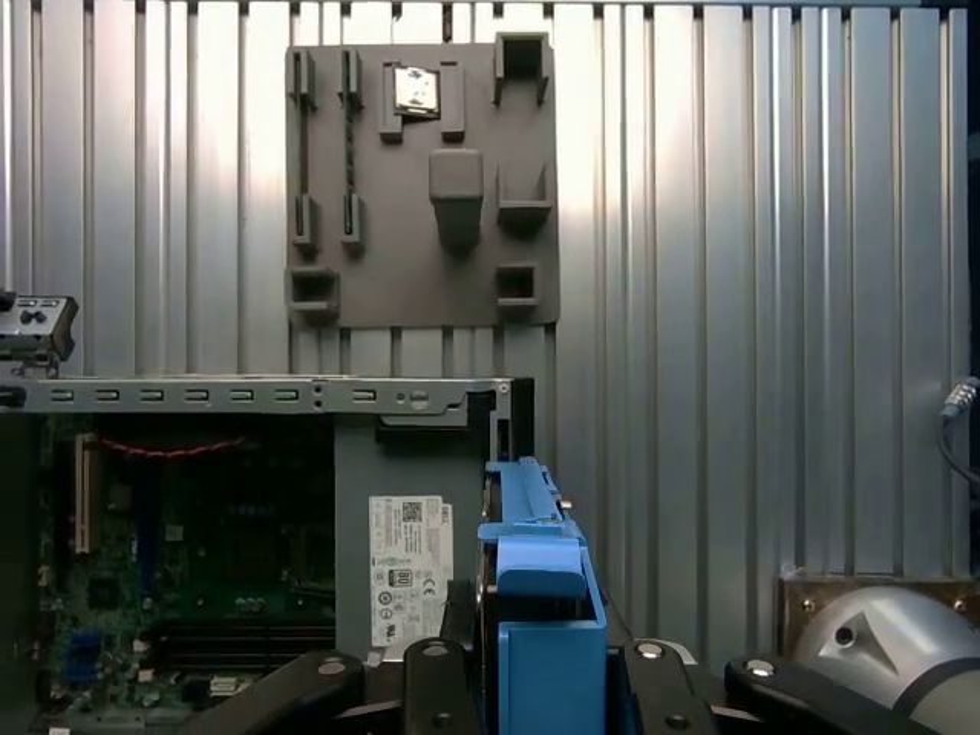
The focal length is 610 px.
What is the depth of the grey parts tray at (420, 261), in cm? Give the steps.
Real span ≈ 21.7 cm
Opposite edges: (417, 45), (423, 325)
Span in the image = √((423 − 417)² + (325 − 45)²) = 280 px
Depth = focal length × real span / span in the image = 610 × 21.7 / 280 = 47.3 cm
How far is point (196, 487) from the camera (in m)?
0.445
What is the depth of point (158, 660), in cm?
44.0
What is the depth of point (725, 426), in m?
0.475
